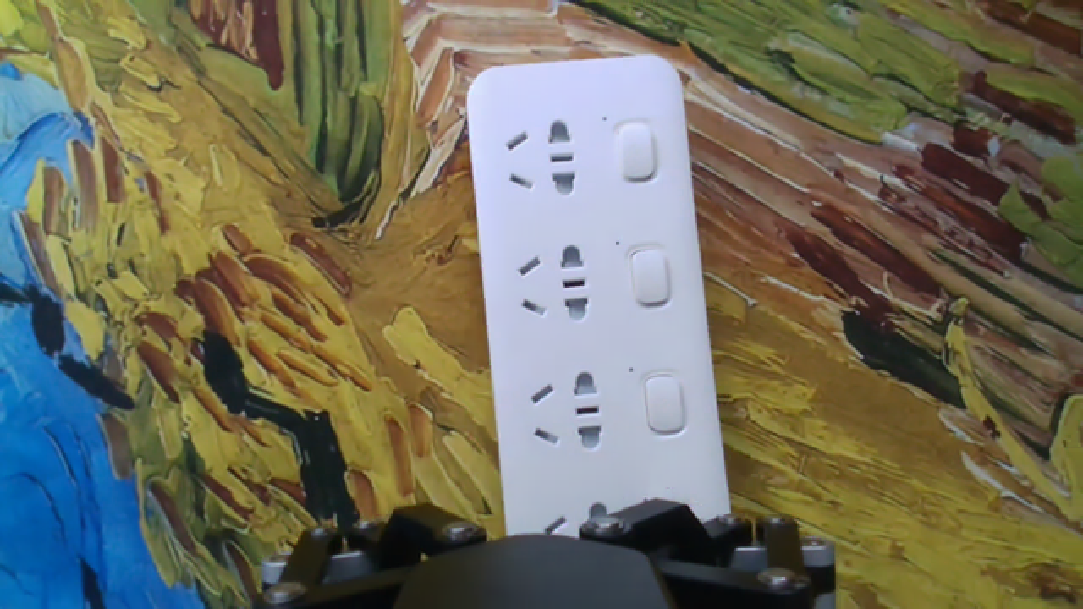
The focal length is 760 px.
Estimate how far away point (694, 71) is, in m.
0.286
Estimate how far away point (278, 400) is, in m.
0.270
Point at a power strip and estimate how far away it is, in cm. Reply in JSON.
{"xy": [593, 276], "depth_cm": 23.8}
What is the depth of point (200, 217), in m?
0.273
